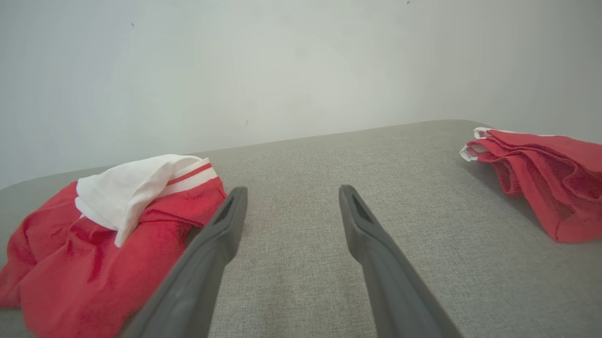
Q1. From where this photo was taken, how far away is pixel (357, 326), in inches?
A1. The camera is 5.9in from pixel (357, 326).

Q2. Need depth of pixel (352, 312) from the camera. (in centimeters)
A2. The camera is 15.8cm from pixel (352, 312).

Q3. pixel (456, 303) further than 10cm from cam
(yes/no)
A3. yes

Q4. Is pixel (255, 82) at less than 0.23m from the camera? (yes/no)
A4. no

